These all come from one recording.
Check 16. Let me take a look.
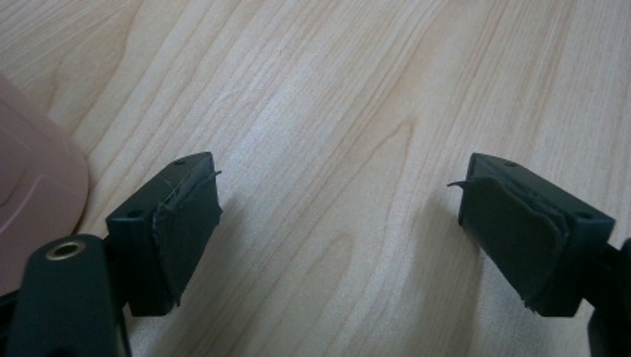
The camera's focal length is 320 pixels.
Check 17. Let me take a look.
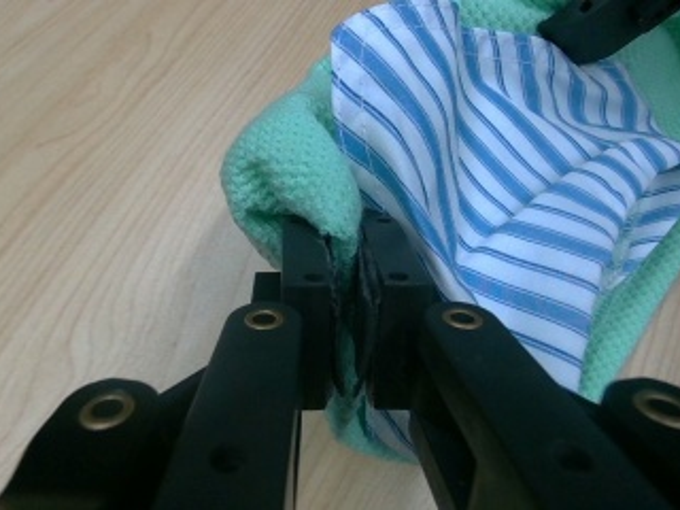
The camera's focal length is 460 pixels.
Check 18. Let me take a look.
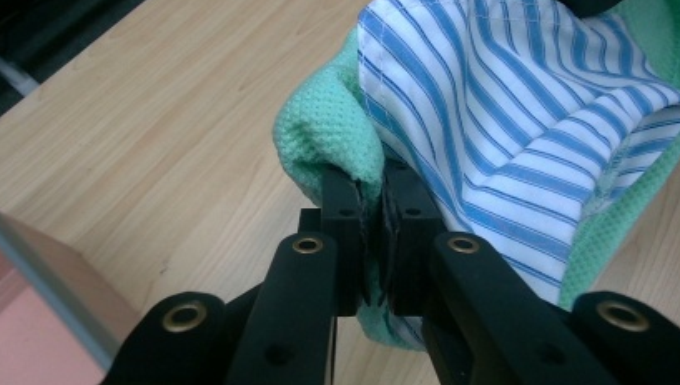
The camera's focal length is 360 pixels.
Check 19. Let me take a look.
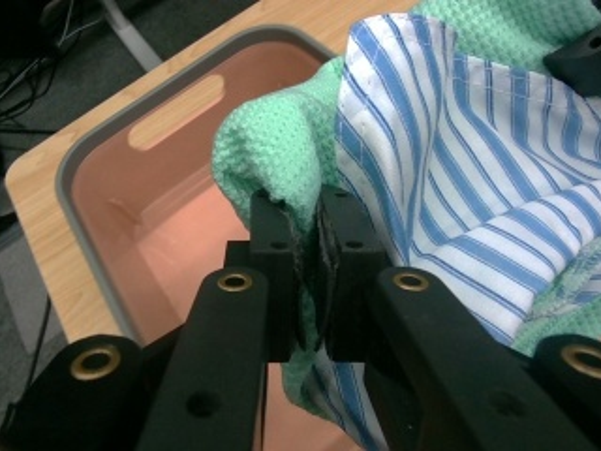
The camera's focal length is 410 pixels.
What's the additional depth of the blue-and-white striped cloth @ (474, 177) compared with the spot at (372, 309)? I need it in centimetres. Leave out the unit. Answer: 3
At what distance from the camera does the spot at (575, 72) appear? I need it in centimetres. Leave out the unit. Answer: 12
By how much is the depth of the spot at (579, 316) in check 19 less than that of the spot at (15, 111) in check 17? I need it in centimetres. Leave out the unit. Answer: 7
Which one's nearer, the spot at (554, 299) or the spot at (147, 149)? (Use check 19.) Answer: spot at (554, 299)
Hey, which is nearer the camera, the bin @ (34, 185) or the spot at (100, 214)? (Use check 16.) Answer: bin @ (34, 185)
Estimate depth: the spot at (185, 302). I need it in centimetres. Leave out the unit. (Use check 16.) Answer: 9
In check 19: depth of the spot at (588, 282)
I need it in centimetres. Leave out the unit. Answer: 12
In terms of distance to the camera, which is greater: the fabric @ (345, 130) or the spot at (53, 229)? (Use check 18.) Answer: spot at (53, 229)
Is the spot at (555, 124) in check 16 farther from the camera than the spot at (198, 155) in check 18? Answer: No.
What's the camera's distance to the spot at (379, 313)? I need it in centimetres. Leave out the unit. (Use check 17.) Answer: 8
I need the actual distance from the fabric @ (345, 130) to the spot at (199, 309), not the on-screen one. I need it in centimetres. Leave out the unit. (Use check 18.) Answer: 5
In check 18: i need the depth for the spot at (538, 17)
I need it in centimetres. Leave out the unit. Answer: 11
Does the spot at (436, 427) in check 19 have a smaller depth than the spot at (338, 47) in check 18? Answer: Yes.
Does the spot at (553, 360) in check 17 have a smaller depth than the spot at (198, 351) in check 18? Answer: No.
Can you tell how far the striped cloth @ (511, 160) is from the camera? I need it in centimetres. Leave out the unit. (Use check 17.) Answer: 11
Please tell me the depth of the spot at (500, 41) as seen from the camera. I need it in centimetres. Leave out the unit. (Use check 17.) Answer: 11
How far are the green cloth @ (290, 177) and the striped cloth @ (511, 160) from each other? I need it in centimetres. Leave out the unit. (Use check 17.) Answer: 5
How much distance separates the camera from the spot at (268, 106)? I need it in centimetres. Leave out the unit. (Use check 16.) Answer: 12
